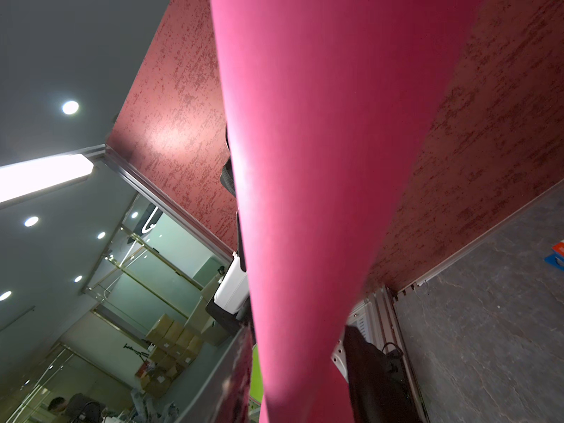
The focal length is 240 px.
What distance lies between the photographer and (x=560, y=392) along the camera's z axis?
1.074ft

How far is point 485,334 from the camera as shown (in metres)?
0.45

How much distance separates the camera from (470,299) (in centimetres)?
51.3

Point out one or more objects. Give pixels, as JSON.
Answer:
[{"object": "paper", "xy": [310, 182]}]

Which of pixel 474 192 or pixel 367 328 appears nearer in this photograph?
pixel 474 192

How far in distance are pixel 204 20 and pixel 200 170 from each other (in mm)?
350

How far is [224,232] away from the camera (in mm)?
799

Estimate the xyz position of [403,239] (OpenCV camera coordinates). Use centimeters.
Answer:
(36.7, 7.8, 69.2)

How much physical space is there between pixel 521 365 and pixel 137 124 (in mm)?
1000

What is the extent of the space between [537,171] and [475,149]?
16.4 cm

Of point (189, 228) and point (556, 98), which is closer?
point (556, 98)

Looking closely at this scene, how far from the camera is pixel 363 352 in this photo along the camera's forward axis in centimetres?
7.1

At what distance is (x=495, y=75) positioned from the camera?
0.50 meters

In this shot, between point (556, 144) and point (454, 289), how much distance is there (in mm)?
404

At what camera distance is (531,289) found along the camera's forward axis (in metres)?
0.43

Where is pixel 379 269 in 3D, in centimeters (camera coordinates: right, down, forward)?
(31.4, 17.2, 74.7)

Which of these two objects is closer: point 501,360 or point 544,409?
point 544,409

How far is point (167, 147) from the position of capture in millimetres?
716
